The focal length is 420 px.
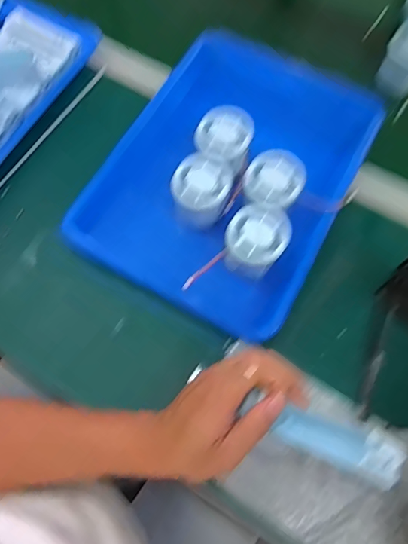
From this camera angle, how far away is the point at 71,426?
1.184 ft

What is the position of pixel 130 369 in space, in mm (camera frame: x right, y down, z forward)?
(-75, 99, 431)

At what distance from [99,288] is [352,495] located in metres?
0.303

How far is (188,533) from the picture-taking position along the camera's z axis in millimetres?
484

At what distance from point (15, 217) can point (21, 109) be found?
5.28 inches

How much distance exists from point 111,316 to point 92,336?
0.028 metres

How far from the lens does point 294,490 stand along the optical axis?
0.380 meters

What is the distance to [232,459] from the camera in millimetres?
326

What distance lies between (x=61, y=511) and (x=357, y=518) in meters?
0.257

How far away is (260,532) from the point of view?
14.29 inches

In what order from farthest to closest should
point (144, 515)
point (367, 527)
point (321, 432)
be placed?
point (144, 515) > point (367, 527) > point (321, 432)

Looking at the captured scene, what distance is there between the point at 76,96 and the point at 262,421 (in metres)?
0.447

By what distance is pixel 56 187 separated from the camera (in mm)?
502

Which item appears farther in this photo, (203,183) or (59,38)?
(59,38)

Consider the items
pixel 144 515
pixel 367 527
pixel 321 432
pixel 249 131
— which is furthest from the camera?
pixel 144 515

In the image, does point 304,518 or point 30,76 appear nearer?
point 304,518

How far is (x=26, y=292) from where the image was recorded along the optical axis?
0.449 m

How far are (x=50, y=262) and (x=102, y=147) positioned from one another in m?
0.172

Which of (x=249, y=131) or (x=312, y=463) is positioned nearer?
(x=312, y=463)

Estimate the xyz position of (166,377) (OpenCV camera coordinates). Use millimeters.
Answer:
(-38, 106, 429)

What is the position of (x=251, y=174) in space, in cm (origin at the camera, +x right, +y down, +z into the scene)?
(4.9, -10.1, 43.4)

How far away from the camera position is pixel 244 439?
0.326 meters

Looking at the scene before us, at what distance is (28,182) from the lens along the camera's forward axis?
50.0 centimetres
